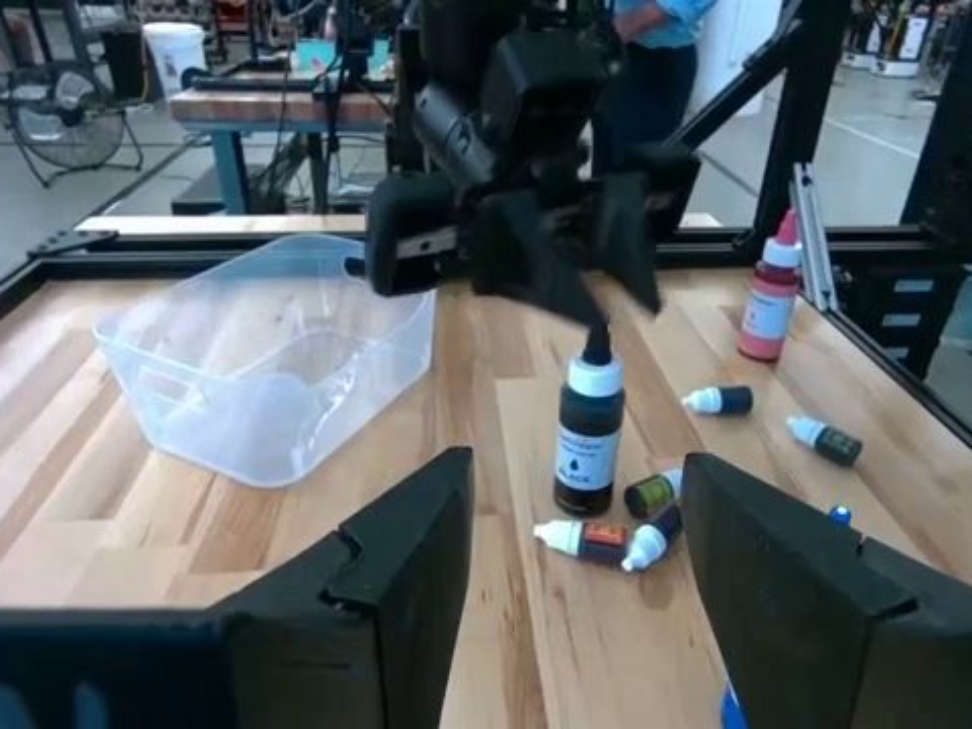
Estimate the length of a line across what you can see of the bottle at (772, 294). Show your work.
True size ≈ 11.9 cm
Edges: (757, 359), (793, 214)
Apparent size = sqrt((793 - 757)^2 + (359 - 214)^2) = 149 px
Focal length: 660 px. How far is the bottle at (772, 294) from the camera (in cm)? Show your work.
Distance = focal length * true size / apparent size = 660 * 11.9 / 149 = 52.7 cm
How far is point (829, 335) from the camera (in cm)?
59.4
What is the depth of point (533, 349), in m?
0.552
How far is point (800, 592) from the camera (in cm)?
6.9
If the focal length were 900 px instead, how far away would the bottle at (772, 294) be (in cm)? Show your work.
Distance = focal length * true size / apparent size = 900 * 11.9 / 149 = 71.9 cm
